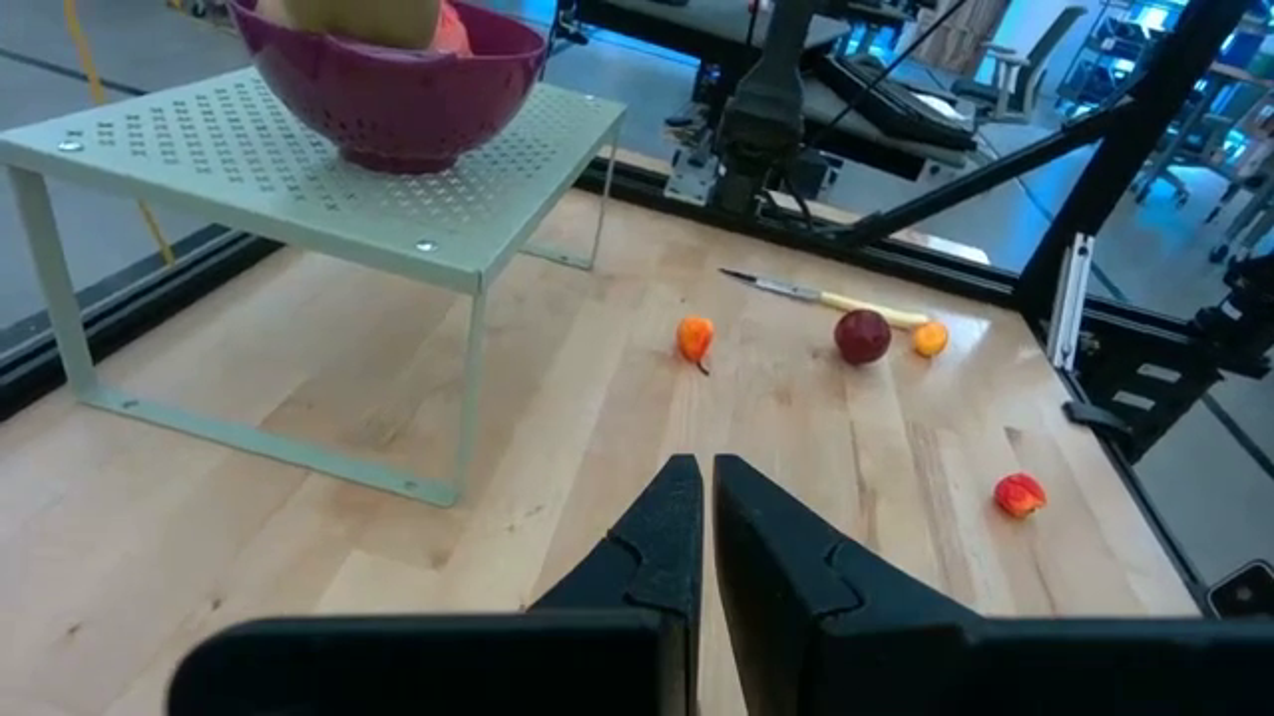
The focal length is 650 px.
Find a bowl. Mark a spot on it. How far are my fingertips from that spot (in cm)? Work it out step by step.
Where the fingertips would meet: pixel (701, 477), depth ≈ 11.0 cm
Bowl: pixel (409, 106), depth ≈ 28.7 cm
Forward = object depth - fingertip depth = 28.7 - 11.0 = 17.7 cm
Right of the fingertips ≈ -11.4 cm
Down from the fingertips ≈ -13.5 cm
Distance = √(forward² + right² + down²) = √(17.7² + (-11.4)² + (-13.5)²) = 25.0 cm
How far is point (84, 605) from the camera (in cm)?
28.1
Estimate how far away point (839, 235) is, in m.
0.75
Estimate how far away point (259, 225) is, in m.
0.28
